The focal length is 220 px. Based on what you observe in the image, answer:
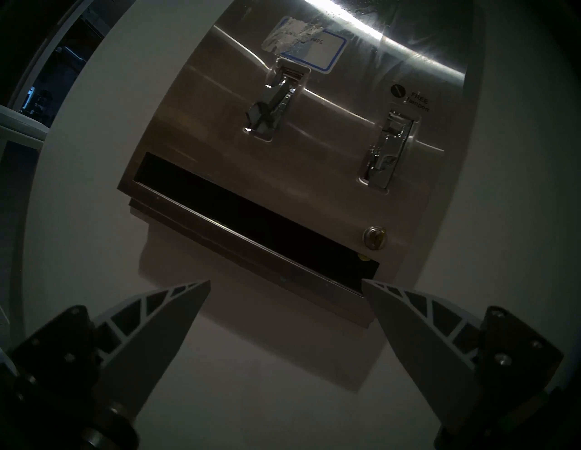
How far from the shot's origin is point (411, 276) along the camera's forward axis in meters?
0.251

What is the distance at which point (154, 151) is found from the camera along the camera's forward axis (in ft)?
0.744

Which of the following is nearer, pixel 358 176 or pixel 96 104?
pixel 358 176

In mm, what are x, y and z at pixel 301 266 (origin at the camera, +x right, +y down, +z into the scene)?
(14, 41, 209)

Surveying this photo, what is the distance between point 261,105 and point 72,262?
358 millimetres

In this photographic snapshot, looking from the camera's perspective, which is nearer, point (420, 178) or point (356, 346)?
point (420, 178)

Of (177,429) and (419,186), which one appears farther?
(177,429)

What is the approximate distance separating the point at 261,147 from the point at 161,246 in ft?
0.597

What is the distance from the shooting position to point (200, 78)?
0.747 ft

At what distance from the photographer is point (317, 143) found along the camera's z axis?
0.702 ft

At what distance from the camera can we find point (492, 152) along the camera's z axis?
25.2 centimetres

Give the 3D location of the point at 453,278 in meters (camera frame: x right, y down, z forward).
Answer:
(0.205, 0.068, 0.247)

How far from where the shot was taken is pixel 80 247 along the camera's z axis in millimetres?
283

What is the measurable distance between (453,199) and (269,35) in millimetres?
294

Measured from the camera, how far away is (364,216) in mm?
207

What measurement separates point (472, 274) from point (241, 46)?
15.36 inches

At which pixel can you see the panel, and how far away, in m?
(313, 176), 0.212 m

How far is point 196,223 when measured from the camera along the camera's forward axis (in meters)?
0.220
